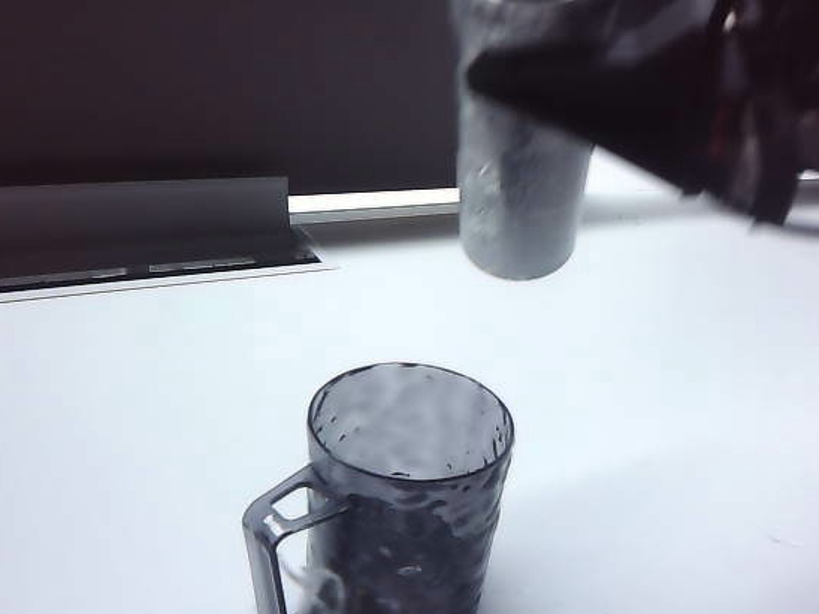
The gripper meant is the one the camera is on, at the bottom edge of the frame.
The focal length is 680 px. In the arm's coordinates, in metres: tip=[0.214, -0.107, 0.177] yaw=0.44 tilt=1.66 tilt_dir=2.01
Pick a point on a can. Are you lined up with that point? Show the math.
Can: pixel (517, 208)
Going straight down, the gripper lands: below the image
Error right in the image ≈ 0.051 m
Error up in the image ≈ 0.205 m
Image right, in the arm's axes = (cos(yaw), sin(yaw)) = (cos(0.44), sin(0.44)) = (0.905, 0.426)
Image up, in the arm's axes = (-sin(yaw), cos(yaw)) = (-0.426, 0.905)
Move = error right * image right + error up * image up = 0.051 * (0.905, 0.426) + 0.205 * (-0.426, 0.905) = (-0.041, 0.207) m
Target = tip + move = (0.214, -0.107) + (-0.041, 0.207) = (0.173, 0.100) m
Distance to move = sqrt((-0.041)^2 + 0.207^2) = 0.211 m
Lined up (within 0.02 m)? 0.211 >= 0.02, so no
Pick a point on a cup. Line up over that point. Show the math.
Cup: pixel (410, 499)
Going straight down, the gripper lands: below the image
Error right in the image ≈ 0.010 m
Error up in the image ≈ 0.107 m
Image right, in the arm's axes = (cos(yaw), sin(yaw)) = (cos(0.44), sin(0.44)) = (0.905, 0.426)
Image up, in the arm's axes = (-sin(yaw), cos(yaw)) = (-0.426, 0.905)
Move = error right * image right + error up * image up = 0.010 * (0.905, 0.426) + 0.107 * (-0.426, 0.905) = (-0.037, 0.101) m
Target = tip + move = (0.214, -0.107) + (-0.037, 0.101) = (0.177, -0.006) m
Distance to move = sqrt((-0.037)^2 + 0.101^2) = 0.108 m
Lined up already (within 0.02 m)? 0.108 >= 0.02, so no
